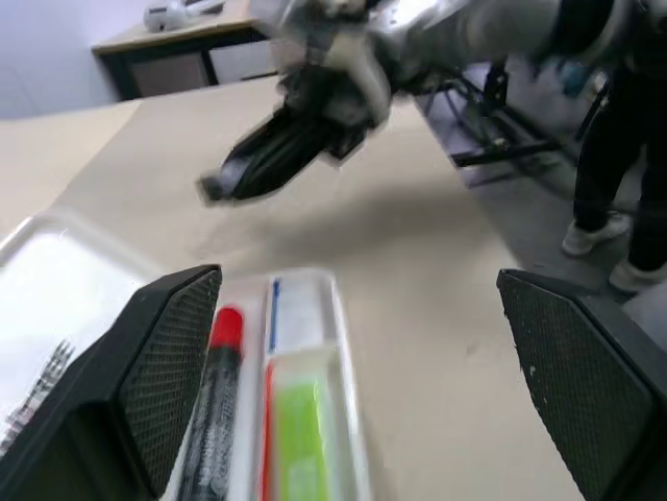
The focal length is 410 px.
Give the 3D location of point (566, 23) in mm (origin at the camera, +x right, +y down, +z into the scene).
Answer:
(146, -142, 253)

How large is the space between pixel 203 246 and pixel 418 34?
21.4 centimetres

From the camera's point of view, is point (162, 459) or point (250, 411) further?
point (250, 411)

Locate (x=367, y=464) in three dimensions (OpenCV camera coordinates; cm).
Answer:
(1.6, 9.2, 17.8)

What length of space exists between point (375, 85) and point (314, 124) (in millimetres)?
41

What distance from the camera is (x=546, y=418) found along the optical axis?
0.08 m

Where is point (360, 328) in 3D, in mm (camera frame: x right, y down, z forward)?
(16, 43, 236)

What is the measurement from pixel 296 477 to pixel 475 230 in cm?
19.9

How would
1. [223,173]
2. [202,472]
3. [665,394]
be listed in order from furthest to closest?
[223,173], [202,472], [665,394]

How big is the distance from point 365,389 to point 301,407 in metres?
0.04

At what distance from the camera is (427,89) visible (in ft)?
0.91

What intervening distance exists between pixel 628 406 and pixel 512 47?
0.26 metres

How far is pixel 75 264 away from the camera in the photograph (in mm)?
218

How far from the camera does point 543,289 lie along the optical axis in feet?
0.27

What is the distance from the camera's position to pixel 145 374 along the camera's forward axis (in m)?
0.06

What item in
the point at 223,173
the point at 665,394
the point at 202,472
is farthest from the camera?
the point at 223,173

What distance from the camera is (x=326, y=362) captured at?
0.21 meters

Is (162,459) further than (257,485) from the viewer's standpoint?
No

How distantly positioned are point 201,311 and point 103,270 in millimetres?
171

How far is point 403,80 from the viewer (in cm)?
25.8

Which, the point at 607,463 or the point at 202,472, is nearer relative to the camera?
the point at 607,463

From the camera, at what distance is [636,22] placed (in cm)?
25.5

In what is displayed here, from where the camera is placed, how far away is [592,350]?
6.7 cm
